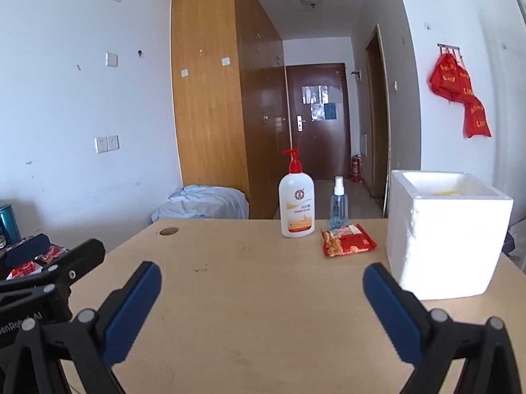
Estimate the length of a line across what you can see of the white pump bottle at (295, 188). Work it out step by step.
Actual size ≈ 19.9 cm
Endpoints: (294, 148), (298, 237)
Apparent size = √((298 - 294)² + (237 - 148)²) = 89 px
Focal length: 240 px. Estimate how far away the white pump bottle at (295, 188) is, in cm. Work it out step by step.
Depth = focal length · actual size / apparent size = 240 · 19.9 / 89 = 53.7 cm
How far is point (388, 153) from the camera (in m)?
2.15
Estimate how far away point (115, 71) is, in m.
1.15
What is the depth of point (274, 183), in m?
2.76
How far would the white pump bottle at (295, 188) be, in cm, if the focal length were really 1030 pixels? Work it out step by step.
Depth = focal length · actual size / apparent size = 1030 · 19.9 / 89 = 230.3 cm
